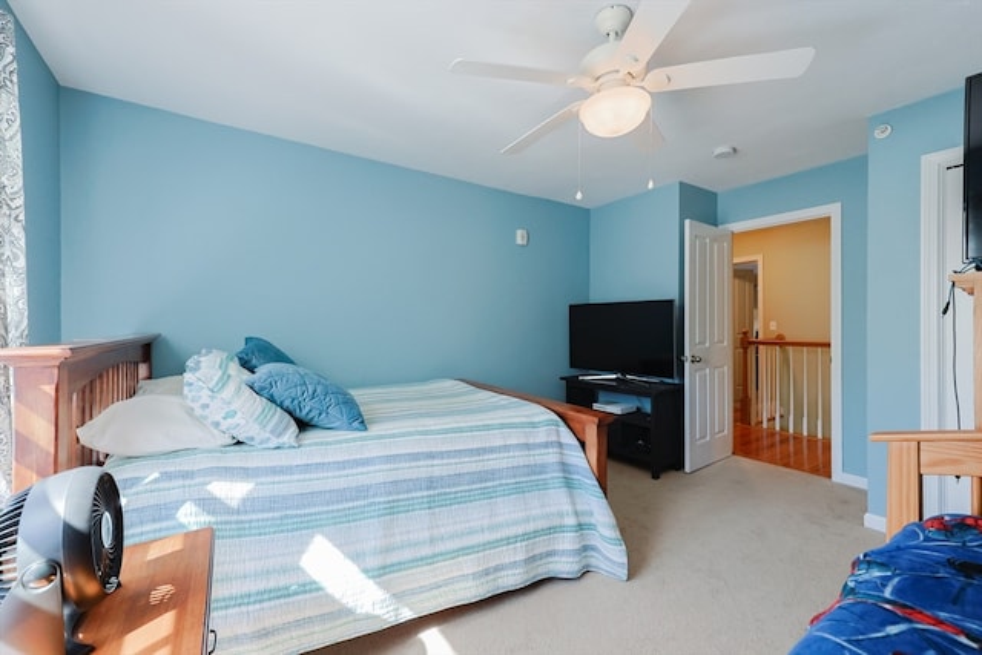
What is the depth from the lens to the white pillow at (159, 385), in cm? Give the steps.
Edge pixels: (138, 385), (182, 385)
Real size parallel to the image plane ≈ 20.6 cm
Size in the image = 182 - 138 = 44 px
Focal length ≈ 410 px
Distance = focal length × real size / size in the image = 410 × 20.6 / 44 = 192.0 cm
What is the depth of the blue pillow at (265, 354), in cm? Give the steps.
Edge pixels: (247, 336), (291, 364)
Real size parallel to the image plane ≈ 28.3 cm
Size in the image = √((291 - 247)² + (364 - 336)²) = 52 px
Distance = focal length × real size / size in the image = 410 × 28.3 / 52 = 223.1 cm
